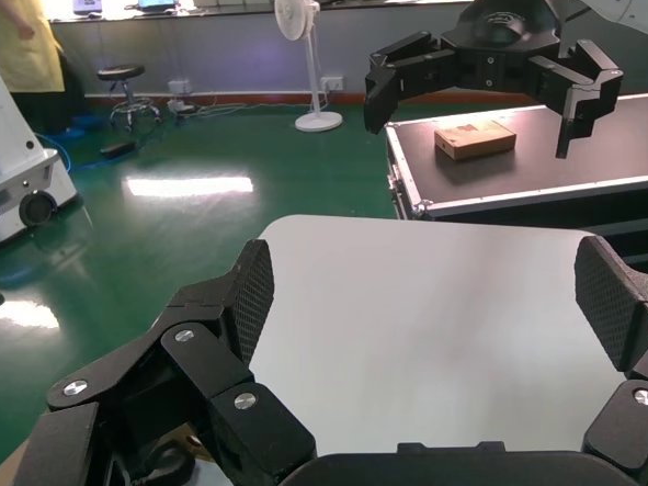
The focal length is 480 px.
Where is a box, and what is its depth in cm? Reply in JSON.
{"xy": [467, 140], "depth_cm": 167.6}
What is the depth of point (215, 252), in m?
2.257
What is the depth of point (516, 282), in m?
0.688
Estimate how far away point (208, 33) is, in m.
3.776
